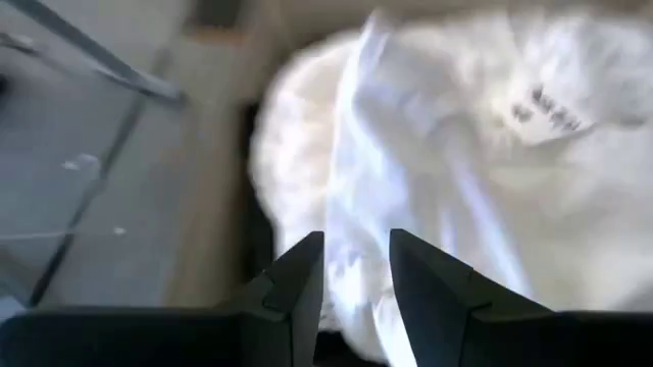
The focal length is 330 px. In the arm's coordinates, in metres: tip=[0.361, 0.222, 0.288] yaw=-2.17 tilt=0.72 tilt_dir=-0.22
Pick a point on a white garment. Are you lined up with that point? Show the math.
White garment: pixel (529, 207)
Where the gripper would land if lowered vertically: (390, 261)
Gap right in the picture ≈ 0.073 m
Gap up in the picture ≈ 0.027 m
Picture right, in the arm's axes = (cos(yaw), sin(yaw)) = (cos(-2.17), sin(-2.17)) = (-0.564, -0.826)
Picture up, in the arm's axes = (-sin(yaw), cos(yaw)) = (0.826, -0.564)
Move = gap right × picture right + gap up × picture up = 0.073 × (-0.564, -0.826) + 0.027 × (0.826, -0.564) = (-0.019, -0.076) m
New position = tip + move = (0.361, 0.222) + (-0.019, -0.076) = (0.342, 0.146) m
Length of the move = √((-0.019)² + (-0.076)²) = 0.078 m
Lined up (within 0.02 m)? 0.078 ≥ 0.02, so no
